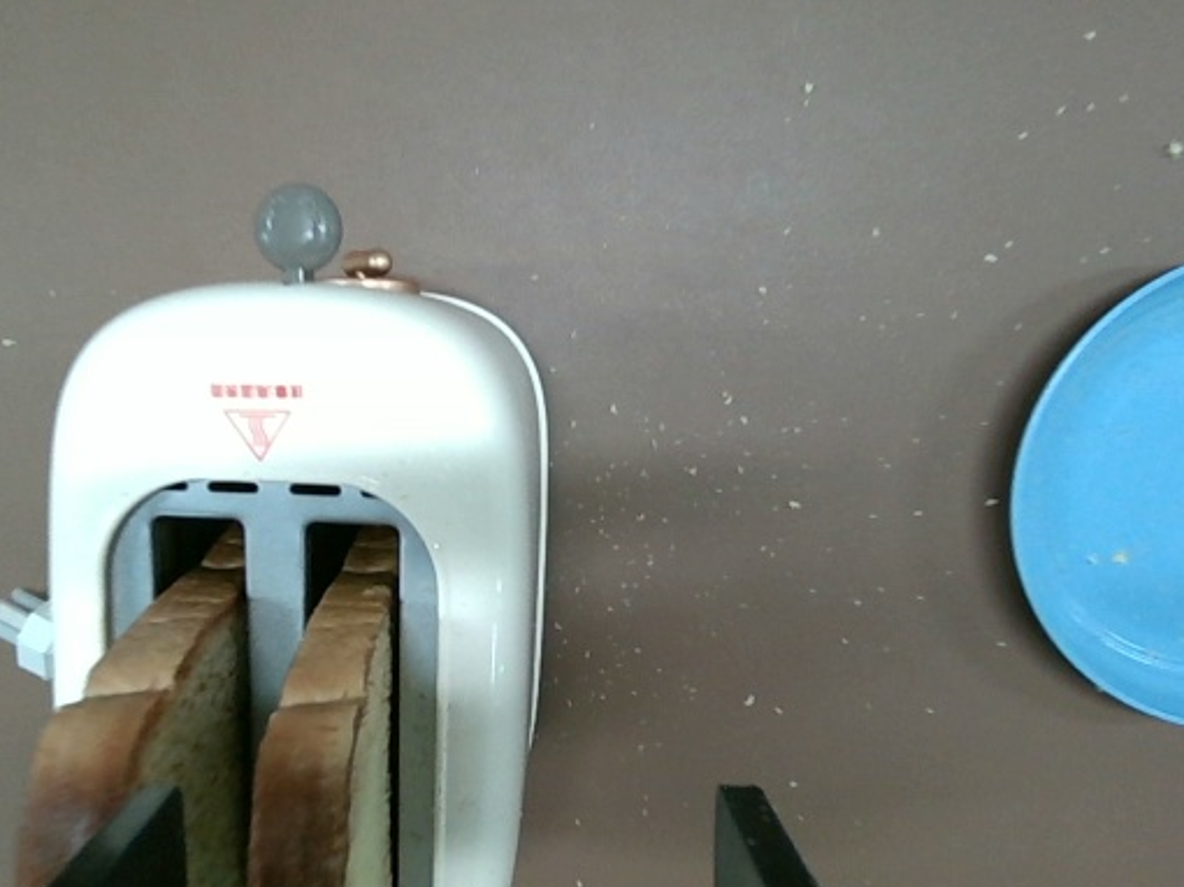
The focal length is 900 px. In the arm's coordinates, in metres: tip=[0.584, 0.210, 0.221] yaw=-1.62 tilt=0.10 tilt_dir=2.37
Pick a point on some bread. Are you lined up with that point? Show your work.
Bread: pixel (159, 716)
Where the gripper would land: (488, 658)
Offset right in the picture: about -0.066 m
Offset up in the picture: about 0.005 m (as if seen from straight overhead; perspective puts the point's pixel below the landing spot)
Picture right, in the arm's axes = (cos(yaw), sin(yaw)) = (cos(-1.62), sin(-1.62)) = (-0.049, -0.999)
Picture up, in the arm's axes = (-sin(yaw), cos(yaw)) = (0.999, -0.049)
Move = offset right * picture right + offset up * picture up = -0.066 * (-0.049, -0.999) + 0.005 * (0.999, -0.049) = (0.008, 0.066) m
Target = tip + move = (0.584, 0.210) + (0.008, 0.066) = (0.592, 0.276) m
Distance to move = sqrt(0.008^2 + 0.066^2) = 0.066 m
Lined up (within 0.02 m)? 0.066 >= 0.02, so no
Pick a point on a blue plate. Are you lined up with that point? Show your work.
Blue plate: pixel (1129, 488)
Where the gripper would land: (488, 658)
Offset right in the picture: about 0.255 m
Offset up in the picture: about 0.014 m
Picture right, in the arm's axes = (cos(yaw), sin(yaw)) = (cos(-1.62), sin(-1.62)) = (-0.049, -0.999)
Picture up, in the arm's axes = (-sin(yaw), cos(yaw)) = (0.999, -0.049)
Move = offset right * picture right + offset up * picture up = 0.255 * (-0.049, -0.999) + 0.014 * (0.999, -0.049) = (0.001, -0.255) m
Target = tip + move = (0.584, 0.210) + (0.001, -0.255) = (0.585, -0.045) m
Distance to move = sqrt(0.001^2 + (-0.255)^2) = 0.255 m
Lined up (within 0.02 m)? 0.255 >= 0.02, so no
